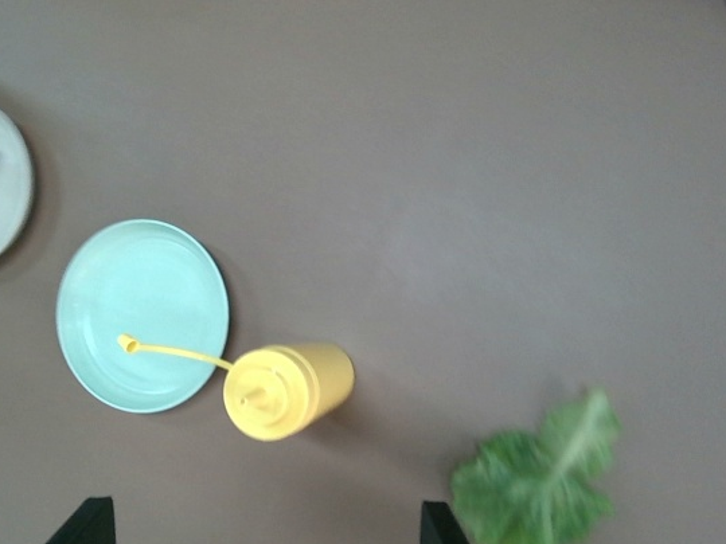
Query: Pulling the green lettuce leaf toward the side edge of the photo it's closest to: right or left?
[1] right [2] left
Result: [1]
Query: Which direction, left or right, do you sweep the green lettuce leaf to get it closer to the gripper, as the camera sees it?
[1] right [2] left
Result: [2]
